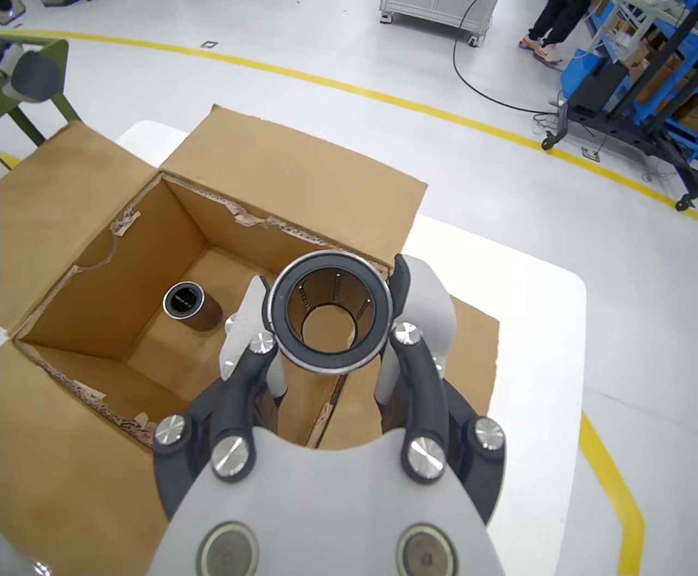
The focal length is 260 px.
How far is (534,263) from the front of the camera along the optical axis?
461 millimetres

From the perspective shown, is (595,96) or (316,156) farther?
(595,96)

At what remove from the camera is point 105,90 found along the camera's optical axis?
65.71 inches

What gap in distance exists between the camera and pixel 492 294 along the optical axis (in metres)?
0.43

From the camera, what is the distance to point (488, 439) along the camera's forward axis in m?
0.06

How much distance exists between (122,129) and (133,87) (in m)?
0.49

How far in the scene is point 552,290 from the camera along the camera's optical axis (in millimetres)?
439

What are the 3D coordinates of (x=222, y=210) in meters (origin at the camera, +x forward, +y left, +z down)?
(0.307, 0.139, -0.081)

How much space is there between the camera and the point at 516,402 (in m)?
0.36

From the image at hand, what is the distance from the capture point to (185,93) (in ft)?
5.54

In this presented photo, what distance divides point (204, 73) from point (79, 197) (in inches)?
86.91

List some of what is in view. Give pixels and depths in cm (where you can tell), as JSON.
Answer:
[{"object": "white counter", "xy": [518, 328], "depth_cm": 41.0}, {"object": "hollow metal cylinder", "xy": [350, 295], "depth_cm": 12.2}, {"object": "dark-ended cylinder", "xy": [188, 305]}]

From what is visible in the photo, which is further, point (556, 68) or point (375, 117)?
point (556, 68)

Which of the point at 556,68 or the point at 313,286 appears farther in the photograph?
the point at 556,68

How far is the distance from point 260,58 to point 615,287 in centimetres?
275.1

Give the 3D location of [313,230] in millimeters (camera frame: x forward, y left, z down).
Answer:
(272, 27, -50)

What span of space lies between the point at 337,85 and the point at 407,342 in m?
2.22

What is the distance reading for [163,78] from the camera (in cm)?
175.3
